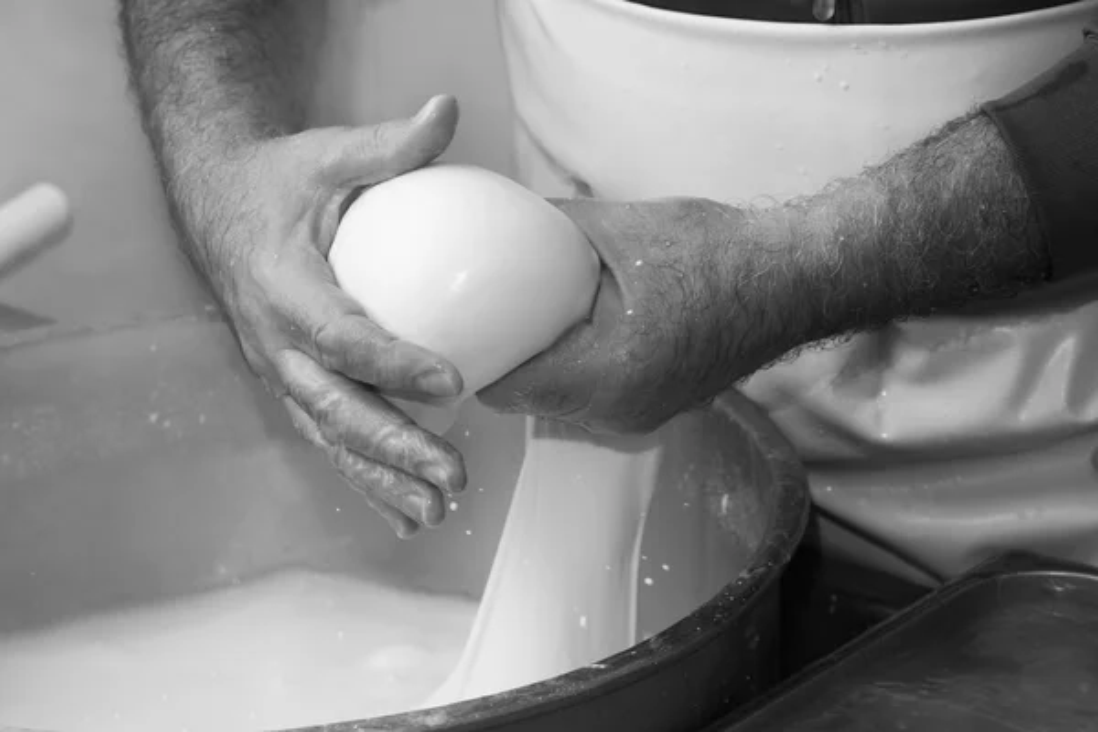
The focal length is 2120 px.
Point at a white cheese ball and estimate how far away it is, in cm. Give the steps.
Pixel: (465, 271)
Edges: (339, 227), (588, 313)
Size in the image = √((588 − 339)² + (313 − 227)²) = 263 px
Actual size ≈ 12.0 cm
Distance = focal length × actual size / size in the image = 2120 × 12.0 / 263 = 96.7 cm
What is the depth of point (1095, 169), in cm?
97.9
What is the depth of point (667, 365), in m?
1.00
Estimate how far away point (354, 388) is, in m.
1.00
